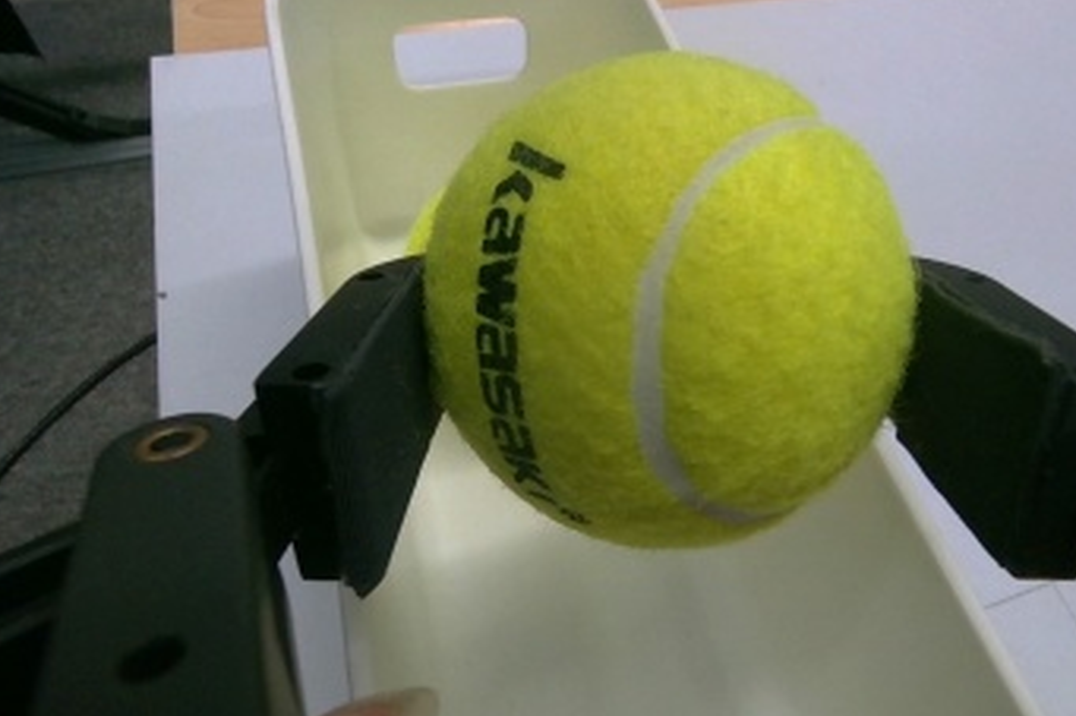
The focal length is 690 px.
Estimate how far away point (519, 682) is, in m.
0.18
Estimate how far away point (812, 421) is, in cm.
6.9
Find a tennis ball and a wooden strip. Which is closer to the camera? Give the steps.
Tennis ball: pixel (670, 275), depth ~ 6.3 cm
Wooden strip: pixel (231, 29), depth ~ 33.5 cm
Compare the depths: 6.3 < 33.5
Closer to the camera: tennis ball
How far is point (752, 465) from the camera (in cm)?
6.9
